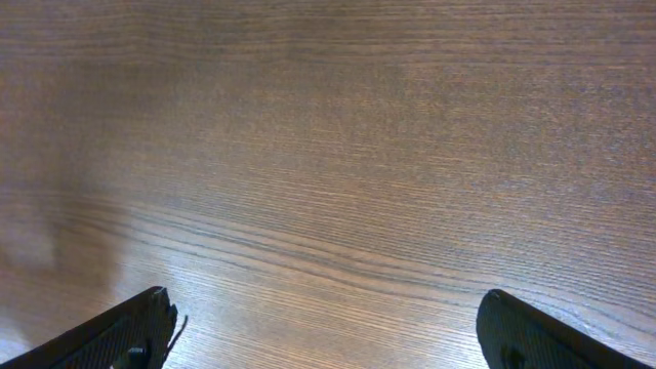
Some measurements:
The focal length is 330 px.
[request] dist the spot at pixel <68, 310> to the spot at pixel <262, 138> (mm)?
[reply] about 278 mm
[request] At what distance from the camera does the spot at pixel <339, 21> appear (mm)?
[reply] about 252 mm
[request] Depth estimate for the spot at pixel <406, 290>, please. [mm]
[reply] about 244 mm
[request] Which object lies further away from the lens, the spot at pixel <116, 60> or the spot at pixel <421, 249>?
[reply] the spot at pixel <116, 60>
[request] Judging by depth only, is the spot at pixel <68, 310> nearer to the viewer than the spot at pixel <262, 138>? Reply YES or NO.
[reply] NO
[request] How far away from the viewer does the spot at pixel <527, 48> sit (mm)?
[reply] about 218 mm
